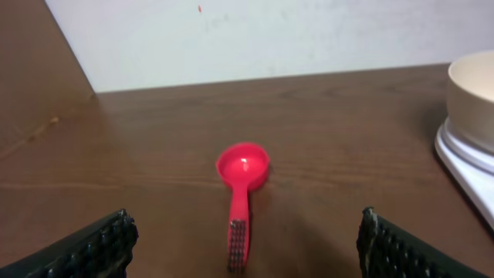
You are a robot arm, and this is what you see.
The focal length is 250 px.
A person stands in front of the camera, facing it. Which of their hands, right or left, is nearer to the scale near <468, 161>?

left

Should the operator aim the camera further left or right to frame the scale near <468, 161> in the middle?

right

